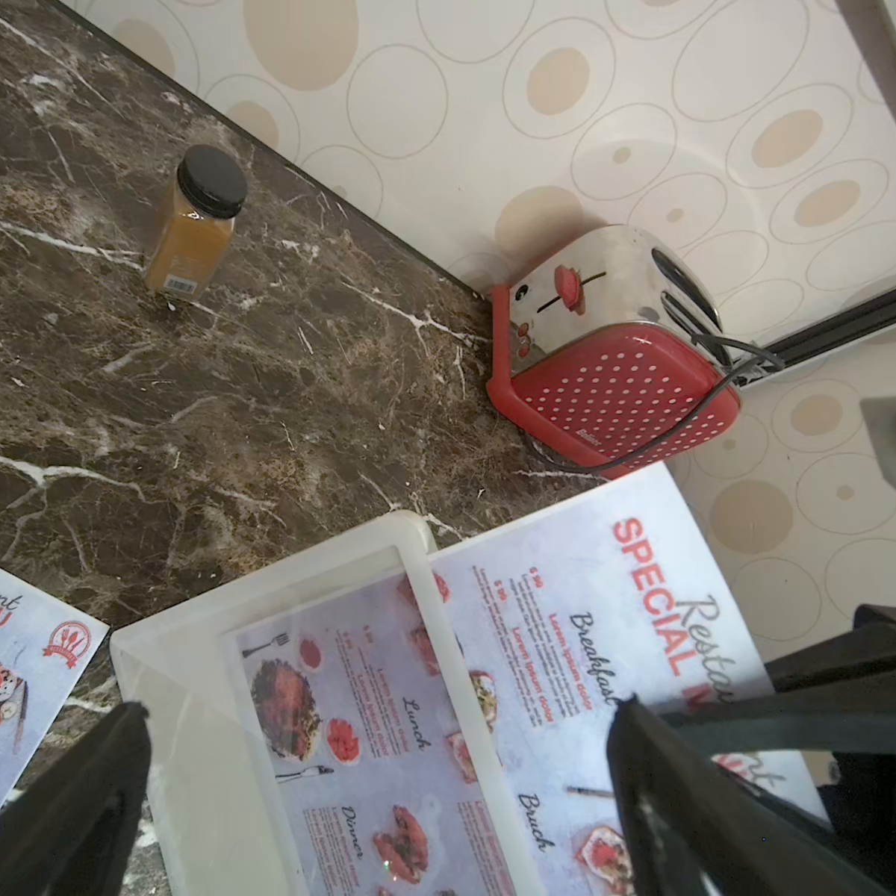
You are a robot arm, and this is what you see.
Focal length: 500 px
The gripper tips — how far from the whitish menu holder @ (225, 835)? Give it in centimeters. 20.4 cm
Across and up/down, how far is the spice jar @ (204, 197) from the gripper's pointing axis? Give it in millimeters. 107 mm to the left and 77 mm up
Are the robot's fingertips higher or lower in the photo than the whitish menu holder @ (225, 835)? higher
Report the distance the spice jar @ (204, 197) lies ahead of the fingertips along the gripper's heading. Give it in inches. 11.3 in
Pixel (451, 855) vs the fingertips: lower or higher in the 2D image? lower
